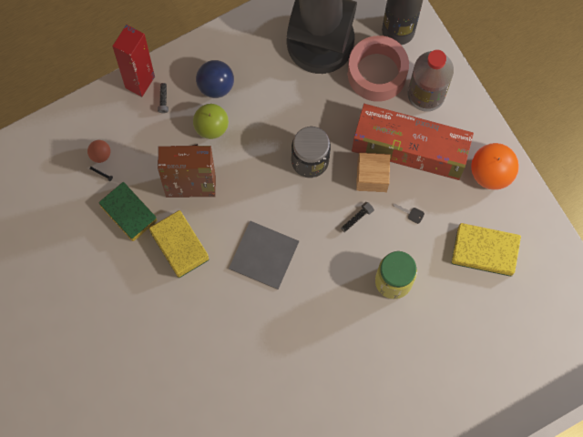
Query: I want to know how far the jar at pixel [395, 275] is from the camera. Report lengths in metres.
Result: roughly 2.19m
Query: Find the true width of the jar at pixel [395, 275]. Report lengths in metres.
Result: roughly 0.06m
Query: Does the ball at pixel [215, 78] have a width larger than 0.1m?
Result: no
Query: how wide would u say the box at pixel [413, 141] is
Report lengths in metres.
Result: roughly 0.09m
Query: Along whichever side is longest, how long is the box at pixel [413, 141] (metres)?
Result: roughly 0.19m
